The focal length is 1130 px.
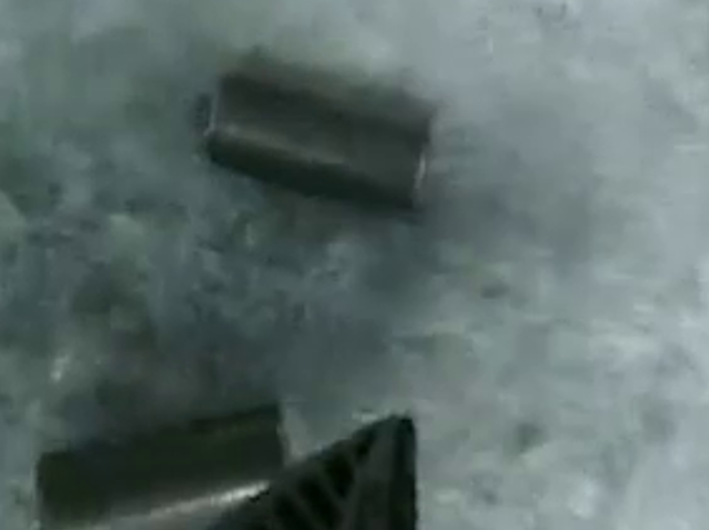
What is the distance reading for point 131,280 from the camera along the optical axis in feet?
0.605

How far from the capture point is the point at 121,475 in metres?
0.164

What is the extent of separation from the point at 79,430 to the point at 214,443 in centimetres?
2.4

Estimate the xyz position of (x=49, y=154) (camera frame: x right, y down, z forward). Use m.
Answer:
(-0.048, -0.018, 0.189)

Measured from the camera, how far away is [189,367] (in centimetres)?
18.1

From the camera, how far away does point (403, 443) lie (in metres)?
0.121

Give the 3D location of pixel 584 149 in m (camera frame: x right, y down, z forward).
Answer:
(0.040, -0.020, 0.196)

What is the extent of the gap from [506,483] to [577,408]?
0.017 m

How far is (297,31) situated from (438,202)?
0.128 feet

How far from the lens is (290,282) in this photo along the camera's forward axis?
18.6cm

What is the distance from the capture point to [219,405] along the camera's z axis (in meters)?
0.180

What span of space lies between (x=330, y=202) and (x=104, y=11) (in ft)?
0.164

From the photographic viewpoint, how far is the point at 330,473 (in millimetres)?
116

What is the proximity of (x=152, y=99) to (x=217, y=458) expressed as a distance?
0.208 ft

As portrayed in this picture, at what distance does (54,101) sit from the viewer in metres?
0.192

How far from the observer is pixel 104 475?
16.4cm

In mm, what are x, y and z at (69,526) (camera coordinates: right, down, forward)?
(-38, 35, 161)
